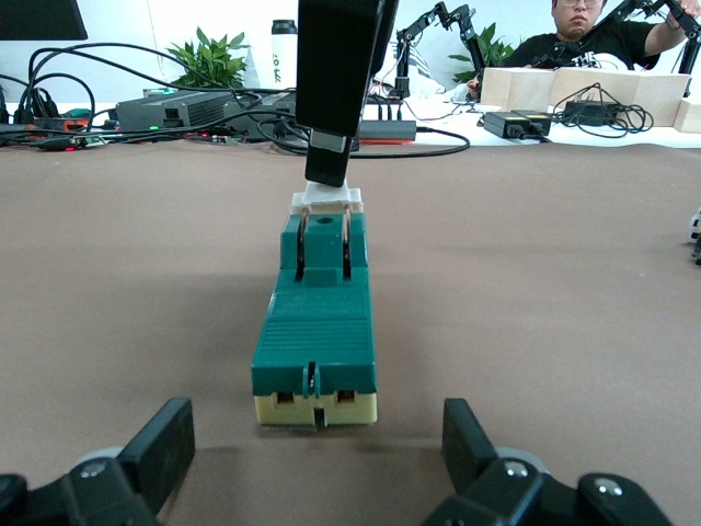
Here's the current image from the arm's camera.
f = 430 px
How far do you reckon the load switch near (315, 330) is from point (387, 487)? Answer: About 0.06 meters
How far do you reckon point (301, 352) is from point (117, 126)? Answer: About 0.80 meters
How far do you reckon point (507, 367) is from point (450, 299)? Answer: About 0.06 meters
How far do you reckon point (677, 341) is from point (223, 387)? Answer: About 0.21 meters
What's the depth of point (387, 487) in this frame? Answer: About 0.13 meters
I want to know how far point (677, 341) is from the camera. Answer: About 0.20 meters
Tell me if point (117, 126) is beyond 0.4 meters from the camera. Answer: Yes
